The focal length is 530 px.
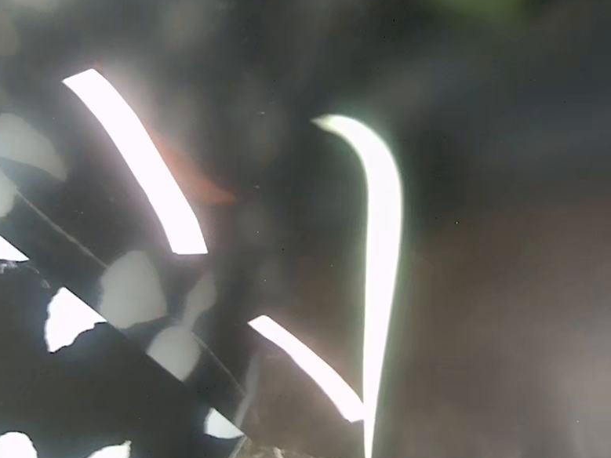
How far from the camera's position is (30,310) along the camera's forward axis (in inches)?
23.20

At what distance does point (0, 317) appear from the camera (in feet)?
1.877

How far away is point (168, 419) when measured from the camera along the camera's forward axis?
27.60 inches

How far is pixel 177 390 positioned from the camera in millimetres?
707

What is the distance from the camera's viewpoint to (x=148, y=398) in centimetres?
68.2
